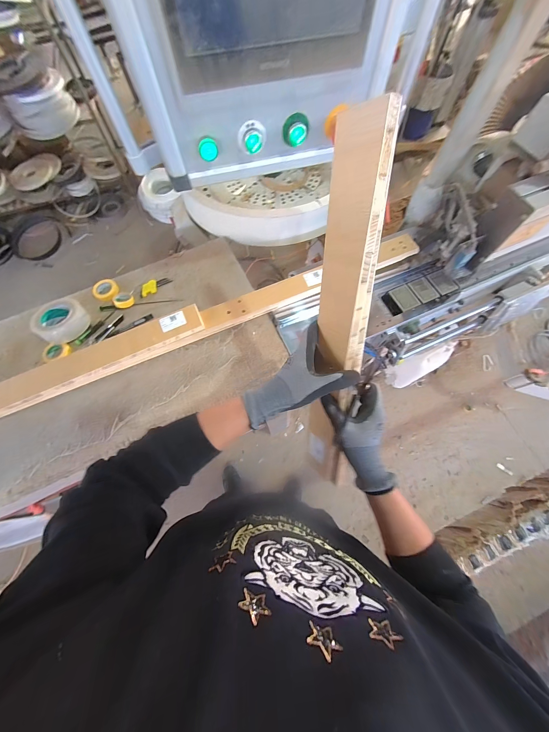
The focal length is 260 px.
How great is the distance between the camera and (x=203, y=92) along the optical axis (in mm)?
346

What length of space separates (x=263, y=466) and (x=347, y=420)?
3.883 feet

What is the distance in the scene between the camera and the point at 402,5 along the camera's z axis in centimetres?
32.2

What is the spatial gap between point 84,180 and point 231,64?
238.0cm

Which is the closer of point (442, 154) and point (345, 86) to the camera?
point (345, 86)

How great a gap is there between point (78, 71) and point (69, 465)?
2.473m

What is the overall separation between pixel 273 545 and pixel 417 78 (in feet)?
9.602

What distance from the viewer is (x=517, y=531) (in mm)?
548

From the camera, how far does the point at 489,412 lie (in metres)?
1.611

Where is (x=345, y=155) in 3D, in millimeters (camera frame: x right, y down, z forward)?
(79, -235, 288)

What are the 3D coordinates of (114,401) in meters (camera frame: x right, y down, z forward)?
(-0.392, 0.087, 0.632)

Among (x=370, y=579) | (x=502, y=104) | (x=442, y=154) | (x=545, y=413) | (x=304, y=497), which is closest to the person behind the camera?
(x=370, y=579)

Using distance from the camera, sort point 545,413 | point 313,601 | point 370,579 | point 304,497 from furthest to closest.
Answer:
point 545,413 > point 304,497 > point 370,579 > point 313,601

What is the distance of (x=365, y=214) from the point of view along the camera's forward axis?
0.945 feet

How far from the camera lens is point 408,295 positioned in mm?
744

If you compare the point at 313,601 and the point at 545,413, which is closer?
the point at 313,601

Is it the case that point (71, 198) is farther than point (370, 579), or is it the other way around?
point (71, 198)

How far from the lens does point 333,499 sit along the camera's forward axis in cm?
132.7

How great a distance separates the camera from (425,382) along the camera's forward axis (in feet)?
5.419

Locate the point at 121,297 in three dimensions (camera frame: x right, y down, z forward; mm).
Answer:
(-433, -194, 730)

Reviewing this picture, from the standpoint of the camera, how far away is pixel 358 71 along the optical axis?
14.50 inches

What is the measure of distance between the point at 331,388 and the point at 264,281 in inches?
63.90

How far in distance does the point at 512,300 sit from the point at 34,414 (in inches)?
51.80
